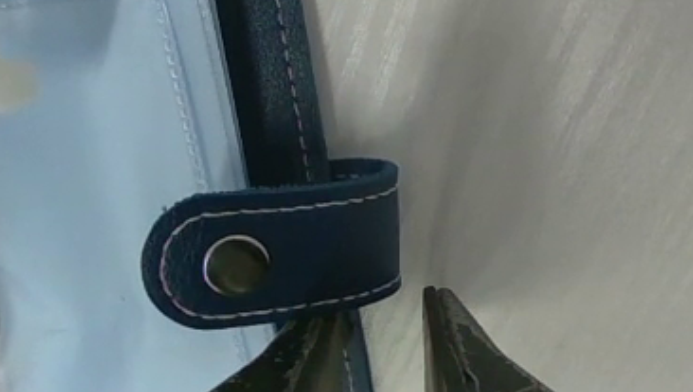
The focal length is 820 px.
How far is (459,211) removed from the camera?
0.148 m

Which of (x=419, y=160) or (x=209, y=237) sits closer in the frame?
(x=209, y=237)

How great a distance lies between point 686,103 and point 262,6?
73mm

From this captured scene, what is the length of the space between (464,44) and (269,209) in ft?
0.141

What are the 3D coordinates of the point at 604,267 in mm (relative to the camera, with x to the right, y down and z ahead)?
(48, 13, 150)

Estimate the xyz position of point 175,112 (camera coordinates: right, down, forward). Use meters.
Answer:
(-0.028, -0.014, 0.138)

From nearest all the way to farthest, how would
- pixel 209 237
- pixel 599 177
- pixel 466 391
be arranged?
pixel 466 391
pixel 209 237
pixel 599 177

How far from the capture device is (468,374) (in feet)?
0.326

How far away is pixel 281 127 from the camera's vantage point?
0.456ft

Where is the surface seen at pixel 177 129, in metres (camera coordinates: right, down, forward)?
(-0.028, -0.011, 0.140)

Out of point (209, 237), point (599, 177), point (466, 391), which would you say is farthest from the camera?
point (599, 177)

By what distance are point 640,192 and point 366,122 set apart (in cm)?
5.0

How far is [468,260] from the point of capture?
0.152m

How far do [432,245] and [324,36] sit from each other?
0.043 metres

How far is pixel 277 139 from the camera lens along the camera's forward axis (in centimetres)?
14.0

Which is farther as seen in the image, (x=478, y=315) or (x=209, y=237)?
(x=478, y=315)

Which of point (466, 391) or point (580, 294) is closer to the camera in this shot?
point (466, 391)

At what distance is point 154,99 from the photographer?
0.138 m

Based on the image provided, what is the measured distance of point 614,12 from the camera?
131 millimetres

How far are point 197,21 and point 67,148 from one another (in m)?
0.033

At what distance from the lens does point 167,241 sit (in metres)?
0.121

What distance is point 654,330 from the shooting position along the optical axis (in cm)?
15.4
